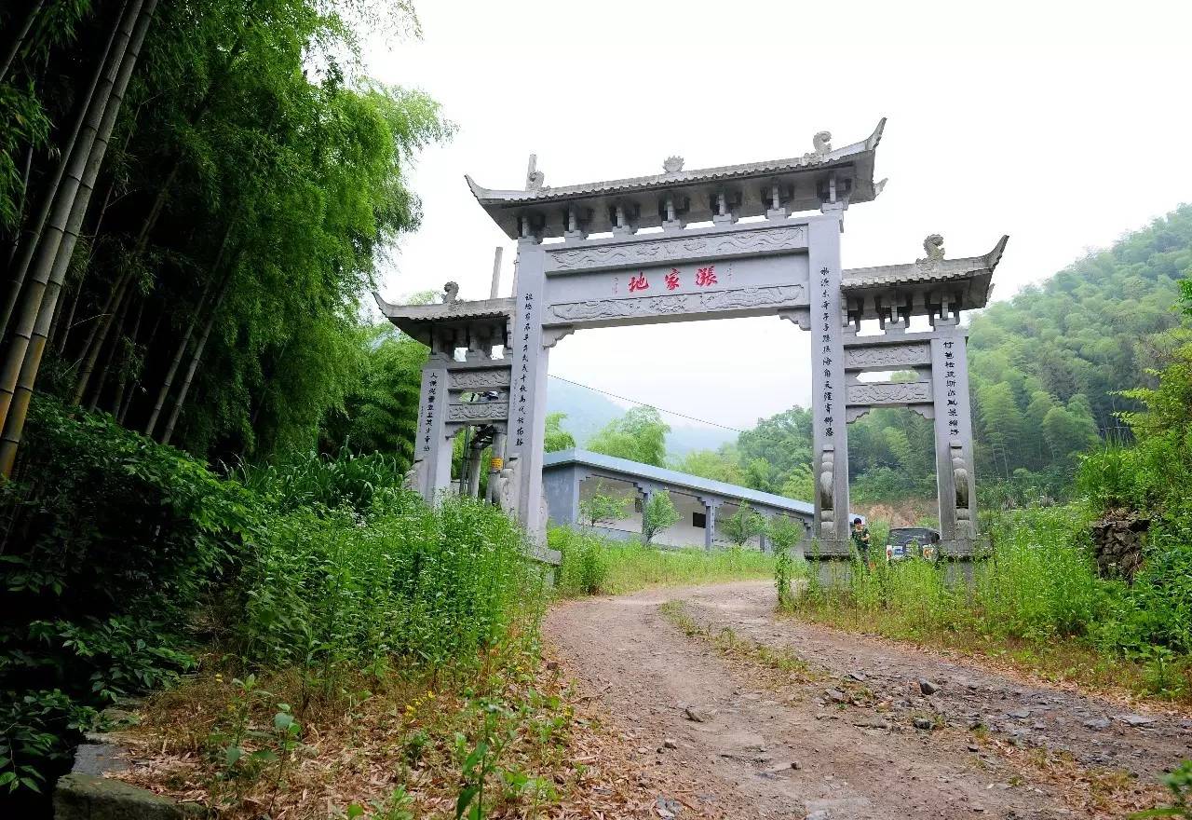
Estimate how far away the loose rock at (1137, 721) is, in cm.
385.7
